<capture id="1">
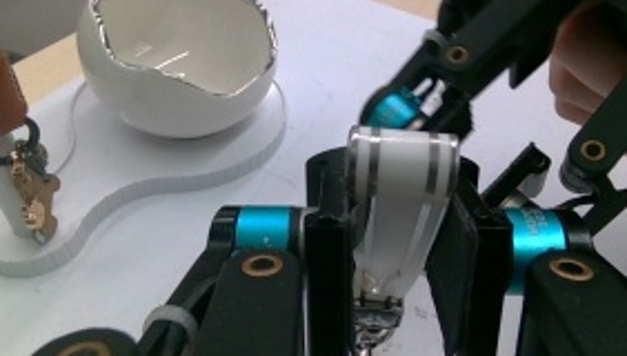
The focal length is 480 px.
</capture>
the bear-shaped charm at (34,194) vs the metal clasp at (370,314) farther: The bear-shaped charm.
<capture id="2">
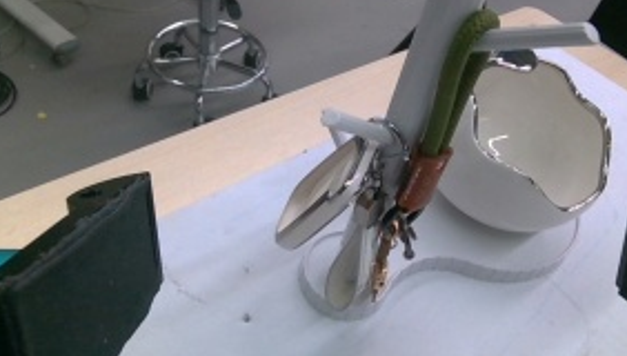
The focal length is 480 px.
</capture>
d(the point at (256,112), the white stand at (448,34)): 0.29 meters.
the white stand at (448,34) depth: 0.17 meters.
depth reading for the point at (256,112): 0.45 meters.
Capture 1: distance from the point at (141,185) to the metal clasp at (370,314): 0.25 meters.
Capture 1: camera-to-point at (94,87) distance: 0.32 meters.
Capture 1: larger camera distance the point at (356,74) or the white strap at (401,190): The point at (356,74).
